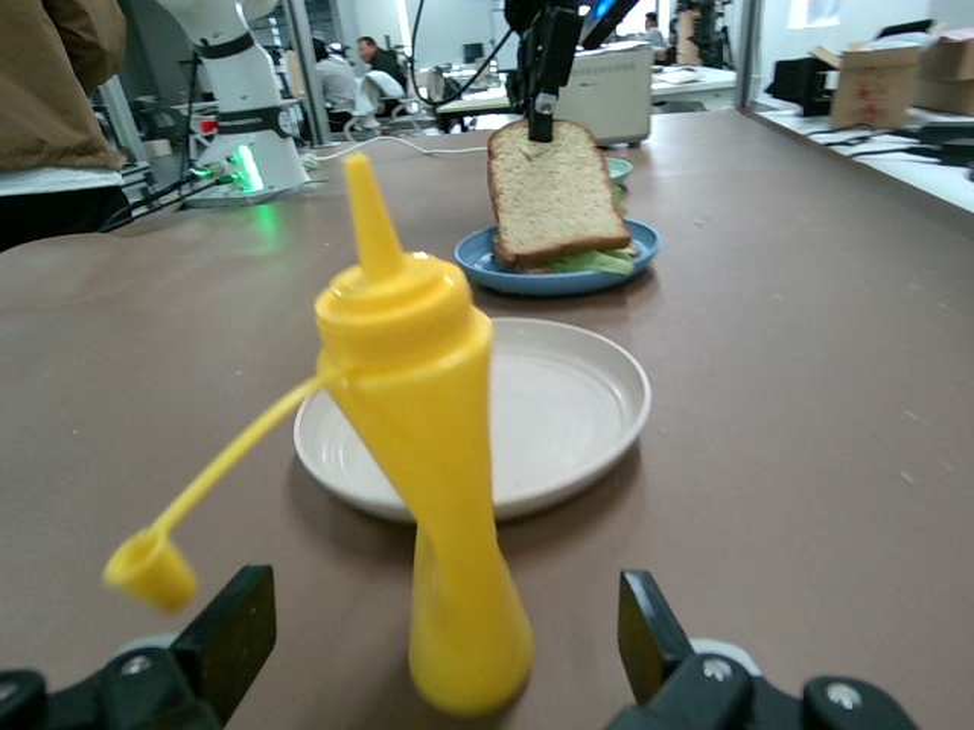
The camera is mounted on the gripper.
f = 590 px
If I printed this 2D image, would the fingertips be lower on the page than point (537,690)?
no
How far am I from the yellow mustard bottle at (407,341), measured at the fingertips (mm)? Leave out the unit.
83
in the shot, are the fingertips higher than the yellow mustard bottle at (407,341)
no
